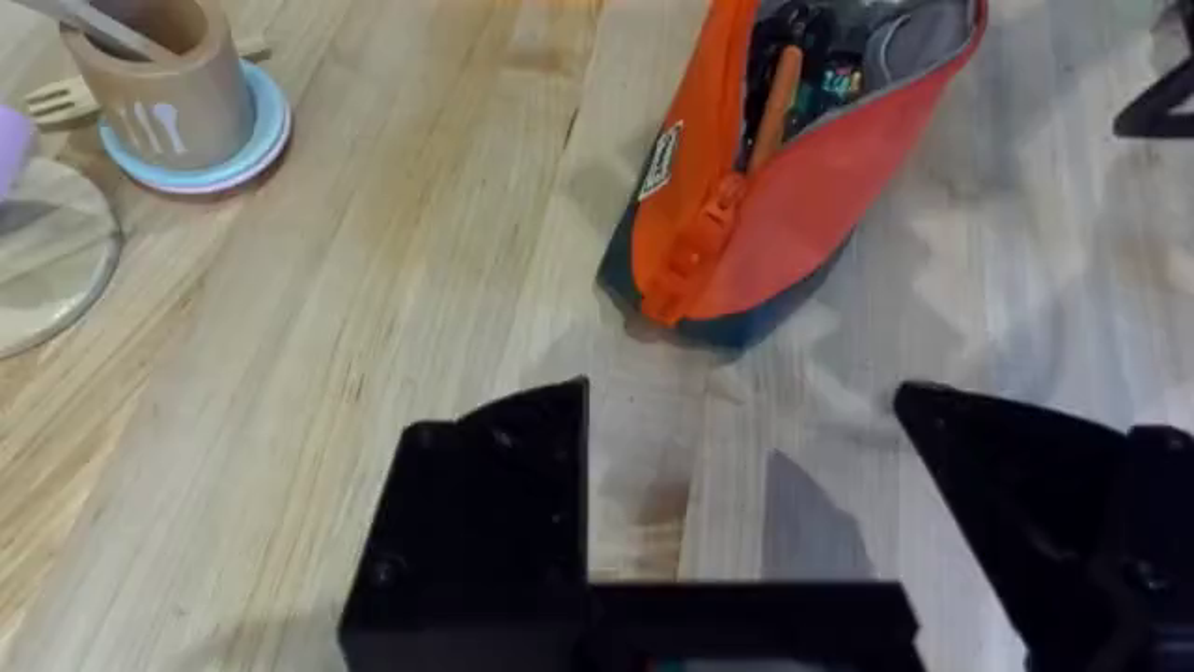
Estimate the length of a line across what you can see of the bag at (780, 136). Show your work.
Physical size: about 9.7 cm
Opposite edges: (685, 75), (876, 198)
Apparent size = sqrt((876 - 685)^2 + (198 - 75)^2) = 227 px
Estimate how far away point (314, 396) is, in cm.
28.5
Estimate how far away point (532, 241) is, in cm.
32.9
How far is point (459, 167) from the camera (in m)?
0.342
